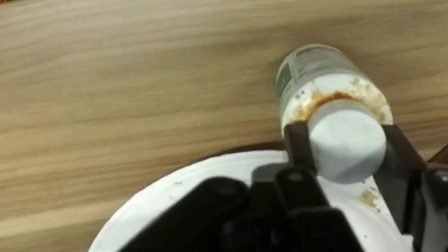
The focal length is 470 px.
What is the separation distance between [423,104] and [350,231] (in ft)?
0.58

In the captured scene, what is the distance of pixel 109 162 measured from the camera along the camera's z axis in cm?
27.3

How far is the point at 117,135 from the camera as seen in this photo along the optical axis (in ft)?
0.88

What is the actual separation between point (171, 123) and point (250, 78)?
0.167 feet

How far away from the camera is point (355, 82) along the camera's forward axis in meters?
0.17

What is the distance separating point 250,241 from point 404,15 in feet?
0.55

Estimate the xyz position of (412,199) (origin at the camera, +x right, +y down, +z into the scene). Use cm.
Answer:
(5.5, 2.1, 13.5)

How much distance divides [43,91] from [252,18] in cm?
12.0

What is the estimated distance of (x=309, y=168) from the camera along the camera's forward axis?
0.13 m

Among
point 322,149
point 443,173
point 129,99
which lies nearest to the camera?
point 443,173

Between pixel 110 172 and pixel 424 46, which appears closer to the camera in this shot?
pixel 424 46

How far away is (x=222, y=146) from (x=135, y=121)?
0.05 m

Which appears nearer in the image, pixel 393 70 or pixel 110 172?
pixel 393 70

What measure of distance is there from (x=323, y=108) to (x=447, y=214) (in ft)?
0.22

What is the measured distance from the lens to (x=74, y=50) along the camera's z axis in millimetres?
253

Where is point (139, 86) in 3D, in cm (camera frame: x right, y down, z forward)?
(-4.5, -2.2, 25.8)

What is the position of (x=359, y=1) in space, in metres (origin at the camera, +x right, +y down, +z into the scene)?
(0.070, -0.064, 0.234)

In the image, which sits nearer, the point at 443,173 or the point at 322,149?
the point at 443,173

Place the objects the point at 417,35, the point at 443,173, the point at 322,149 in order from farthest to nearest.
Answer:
the point at 417,35 → the point at 322,149 → the point at 443,173

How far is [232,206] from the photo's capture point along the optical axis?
0.12 metres

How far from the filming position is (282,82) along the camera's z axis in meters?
0.21

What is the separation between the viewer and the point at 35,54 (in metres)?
0.26

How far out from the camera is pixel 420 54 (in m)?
0.24
